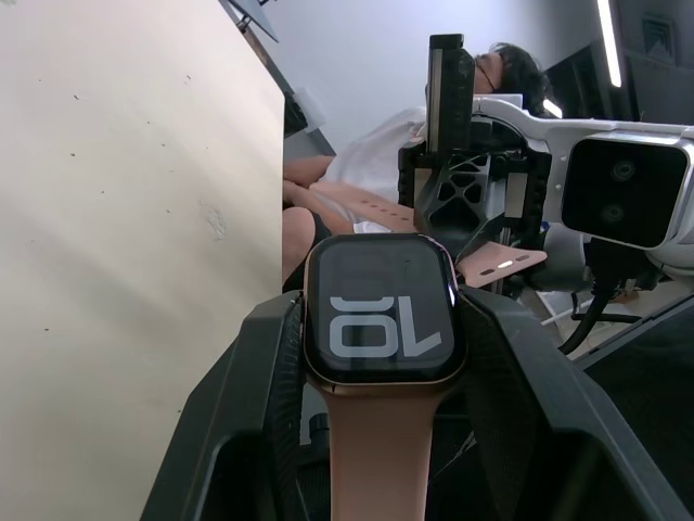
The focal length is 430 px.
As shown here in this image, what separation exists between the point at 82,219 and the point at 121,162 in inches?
1.92

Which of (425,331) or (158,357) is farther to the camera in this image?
(158,357)

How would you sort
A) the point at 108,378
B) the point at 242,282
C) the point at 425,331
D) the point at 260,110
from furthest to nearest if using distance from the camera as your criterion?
the point at 260,110 → the point at 242,282 → the point at 108,378 → the point at 425,331

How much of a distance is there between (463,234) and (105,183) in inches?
5.98

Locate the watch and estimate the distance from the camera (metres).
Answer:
(382, 310), 0.092 metres

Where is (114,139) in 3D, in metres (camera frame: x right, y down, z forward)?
(-0.112, -0.058, 0.203)

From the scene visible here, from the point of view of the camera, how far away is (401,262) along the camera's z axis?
101 mm

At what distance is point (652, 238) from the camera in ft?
0.540

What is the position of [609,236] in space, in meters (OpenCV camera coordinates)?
(0.107, -0.010, 0.172)

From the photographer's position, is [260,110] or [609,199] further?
[260,110]

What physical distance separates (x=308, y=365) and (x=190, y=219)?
163 mm

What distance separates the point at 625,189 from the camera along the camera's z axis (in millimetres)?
163

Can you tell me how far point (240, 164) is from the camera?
0.315 m

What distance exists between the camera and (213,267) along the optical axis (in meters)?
0.220

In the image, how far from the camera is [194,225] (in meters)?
0.225

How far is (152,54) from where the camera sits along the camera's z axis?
0.914 ft

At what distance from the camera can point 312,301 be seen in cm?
9.4

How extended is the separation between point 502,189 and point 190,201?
0.528 feet
